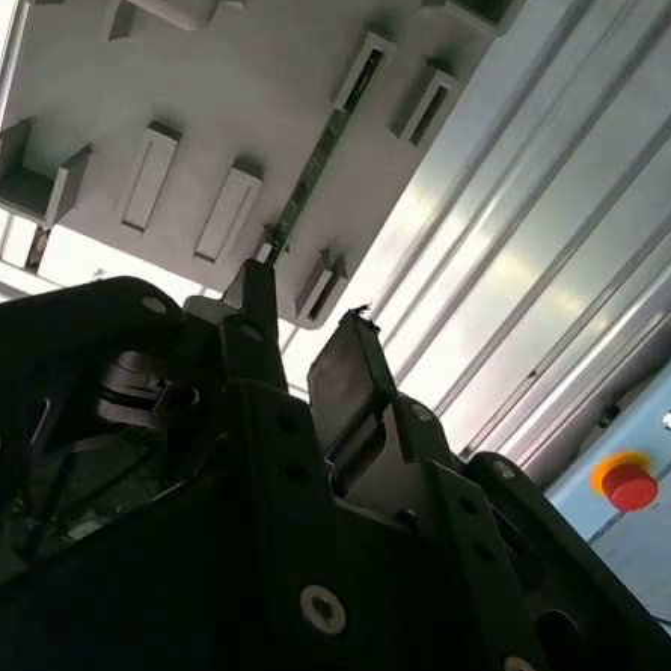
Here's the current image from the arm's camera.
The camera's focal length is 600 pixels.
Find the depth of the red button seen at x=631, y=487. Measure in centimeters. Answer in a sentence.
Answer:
The red button seen at x=631, y=487 is at a depth of 36.2 cm.
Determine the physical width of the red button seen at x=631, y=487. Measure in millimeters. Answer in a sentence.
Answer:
A gripper closing on the red button seen at x=631, y=487 needs an opening of about 31 mm.
